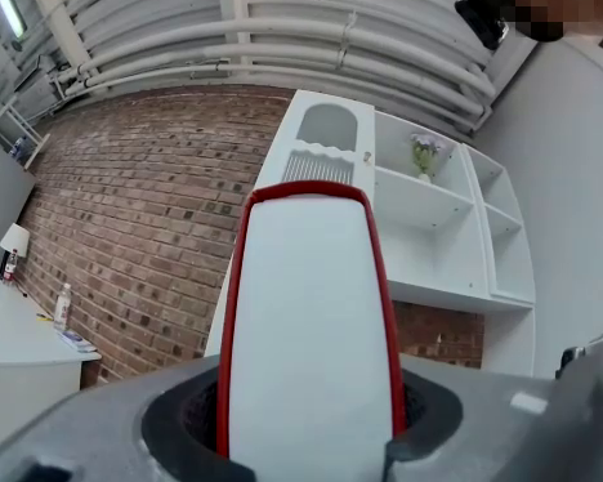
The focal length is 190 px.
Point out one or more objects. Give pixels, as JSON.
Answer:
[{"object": "book", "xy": [77, 342]}]

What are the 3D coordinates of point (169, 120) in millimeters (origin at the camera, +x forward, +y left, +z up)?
(1031, 857, 800)

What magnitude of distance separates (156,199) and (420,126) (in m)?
1.21

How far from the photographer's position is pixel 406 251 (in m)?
0.71

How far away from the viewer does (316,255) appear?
8.3 centimetres

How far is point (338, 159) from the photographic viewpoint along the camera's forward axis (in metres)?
0.53

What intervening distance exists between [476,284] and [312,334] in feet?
2.19

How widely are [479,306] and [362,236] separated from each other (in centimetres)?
73.2

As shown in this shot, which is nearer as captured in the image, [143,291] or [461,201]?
[461,201]

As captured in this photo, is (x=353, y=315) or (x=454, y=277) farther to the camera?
(x=454, y=277)

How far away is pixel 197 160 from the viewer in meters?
0.90

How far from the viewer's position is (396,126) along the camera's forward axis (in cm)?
67.6

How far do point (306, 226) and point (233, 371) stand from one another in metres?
0.07

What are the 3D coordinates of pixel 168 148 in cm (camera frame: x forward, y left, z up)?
(93.1, 74.9, 53.1)

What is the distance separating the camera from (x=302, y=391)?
0.06 metres

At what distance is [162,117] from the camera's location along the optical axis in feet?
3.43

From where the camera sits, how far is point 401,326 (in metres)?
0.65

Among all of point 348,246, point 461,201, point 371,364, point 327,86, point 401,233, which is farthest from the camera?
point 327,86
